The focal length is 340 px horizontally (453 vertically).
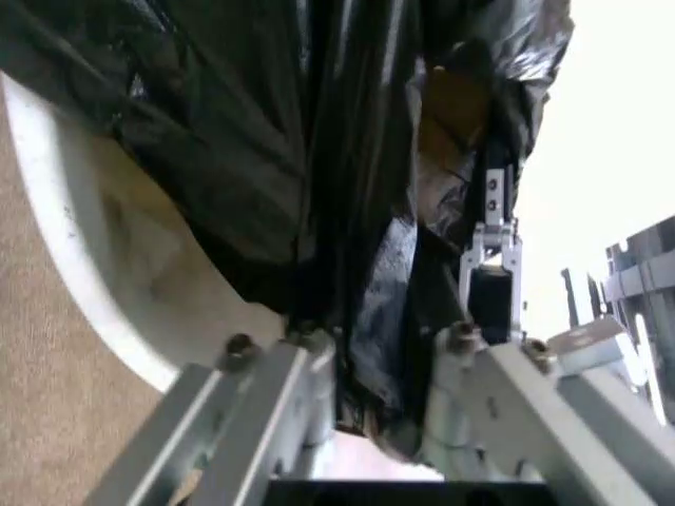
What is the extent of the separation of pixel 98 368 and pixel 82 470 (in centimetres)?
10.1

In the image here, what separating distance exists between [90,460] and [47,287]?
7.24 inches

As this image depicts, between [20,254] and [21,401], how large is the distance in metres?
0.133

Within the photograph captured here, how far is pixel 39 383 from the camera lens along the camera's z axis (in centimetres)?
42.0

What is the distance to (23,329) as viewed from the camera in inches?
16.30

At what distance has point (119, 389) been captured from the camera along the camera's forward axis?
51.6 centimetres

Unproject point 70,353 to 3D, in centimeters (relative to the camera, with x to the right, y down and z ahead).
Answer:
(-35.9, 9.8, 45.9)

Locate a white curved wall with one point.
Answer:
[78, 264]

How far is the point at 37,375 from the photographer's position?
0.420m

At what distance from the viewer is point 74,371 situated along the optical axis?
0.460 meters

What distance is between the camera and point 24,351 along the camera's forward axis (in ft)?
1.350

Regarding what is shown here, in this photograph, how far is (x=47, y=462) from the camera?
418 millimetres

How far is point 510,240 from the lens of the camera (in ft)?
0.715

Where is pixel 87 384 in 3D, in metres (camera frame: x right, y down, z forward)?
(-0.347, 0.133, 0.473)
